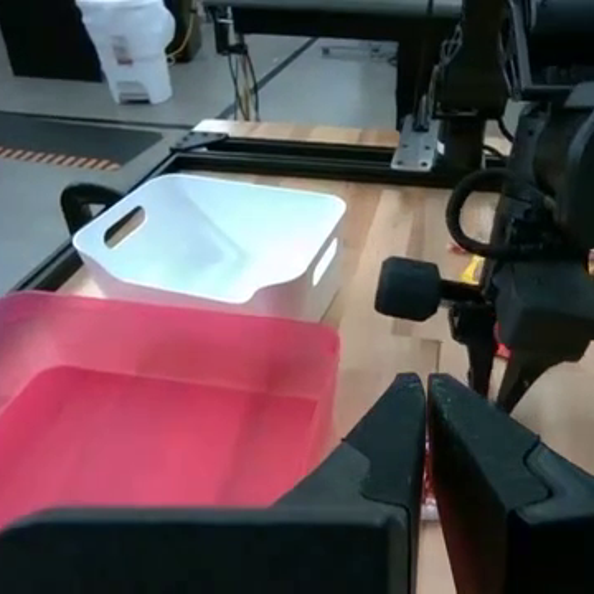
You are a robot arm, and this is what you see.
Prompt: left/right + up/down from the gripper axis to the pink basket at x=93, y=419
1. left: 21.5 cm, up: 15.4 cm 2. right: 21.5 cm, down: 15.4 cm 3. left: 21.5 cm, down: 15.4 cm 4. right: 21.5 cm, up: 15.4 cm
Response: 3.

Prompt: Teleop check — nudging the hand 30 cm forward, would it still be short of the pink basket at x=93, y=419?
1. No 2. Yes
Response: 1.

